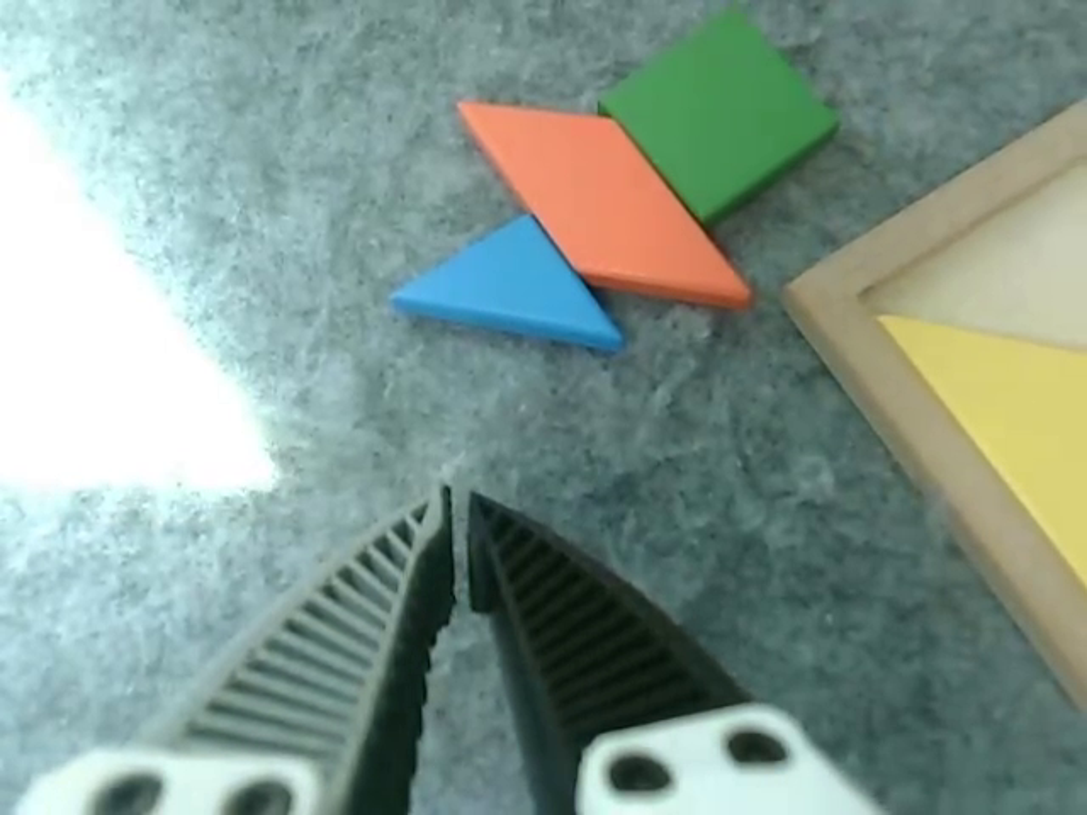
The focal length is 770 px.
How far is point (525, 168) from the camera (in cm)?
14.5
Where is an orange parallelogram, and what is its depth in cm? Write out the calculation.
Pixel: (603, 202)
Edges: (555, 242), (651, 164)
Size in pixels = sqrt((651 - 555)**2 + (242 - 164)**2) = 124 px
True size ~ 2.3 cm
Depth = focal length * true size / size in pixels = 770 * 2.3 / 124 = 14.3 cm
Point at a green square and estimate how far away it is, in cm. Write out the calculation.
Pixel: (719, 109)
Edges: (657, 168), (782, 56)
Size in pixels = sqrt((782 - 657)**2 + (168 - 56)**2) = 168 px
True size ~ 3.2 cm
Depth = focal length * true size / size in pixels = 770 * 3.2 / 168 = 14.7 cm
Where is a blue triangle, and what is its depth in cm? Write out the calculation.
Pixel: (510, 289)
Edges: (505, 332), (527, 214)
Size in pixels = sqrt((527 - 505)**2 + (332 - 214)**2) = 120 px
True size ~ 2.3 cm
Depth = focal length * true size / size in pixels = 770 * 2.3 / 120 = 14.8 cm
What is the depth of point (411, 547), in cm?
10.8
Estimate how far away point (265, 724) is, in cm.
8.0
